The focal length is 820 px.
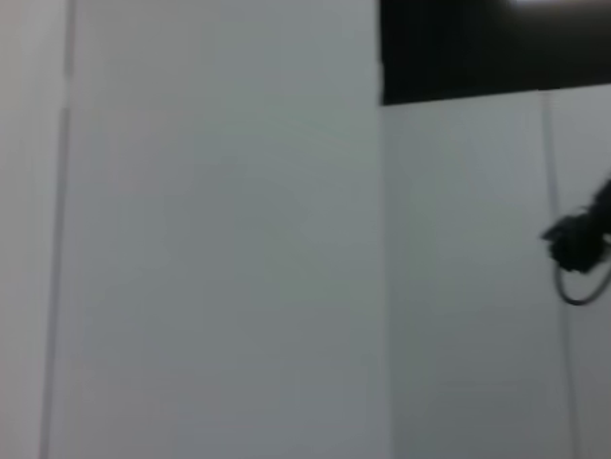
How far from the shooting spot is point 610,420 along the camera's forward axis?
1534mm

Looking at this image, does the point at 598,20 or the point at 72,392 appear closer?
the point at 72,392

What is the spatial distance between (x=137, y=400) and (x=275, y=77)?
440 millimetres

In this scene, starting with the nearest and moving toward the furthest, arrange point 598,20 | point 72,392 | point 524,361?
point 72,392, point 524,361, point 598,20

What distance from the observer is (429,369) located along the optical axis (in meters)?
1.597

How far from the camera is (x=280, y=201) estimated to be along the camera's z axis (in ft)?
3.321

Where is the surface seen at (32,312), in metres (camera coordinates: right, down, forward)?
(-0.304, 0.093, 0.905)

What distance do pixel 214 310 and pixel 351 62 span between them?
0.367m

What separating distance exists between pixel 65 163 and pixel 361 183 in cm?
36.7

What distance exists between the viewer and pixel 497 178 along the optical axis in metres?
1.686

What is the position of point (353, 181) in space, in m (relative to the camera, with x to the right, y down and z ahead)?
(0.059, -0.060, 1.025)

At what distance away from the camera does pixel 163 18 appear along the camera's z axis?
3.552ft

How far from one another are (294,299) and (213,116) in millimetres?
258

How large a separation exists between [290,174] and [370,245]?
0.440ft

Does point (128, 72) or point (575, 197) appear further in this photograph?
point (575, 197)

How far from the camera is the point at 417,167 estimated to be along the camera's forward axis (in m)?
1.713

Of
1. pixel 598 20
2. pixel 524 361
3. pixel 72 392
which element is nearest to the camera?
pixel 72 392

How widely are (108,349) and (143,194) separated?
0.195 meters

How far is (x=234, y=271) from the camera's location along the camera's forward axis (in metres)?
0.984

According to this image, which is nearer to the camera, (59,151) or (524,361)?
(59,151)

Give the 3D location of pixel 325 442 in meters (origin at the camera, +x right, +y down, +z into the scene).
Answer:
(0.022, 0.244, 0.932)

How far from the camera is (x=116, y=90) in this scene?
3.438 ft

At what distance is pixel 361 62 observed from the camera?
42.09 inches
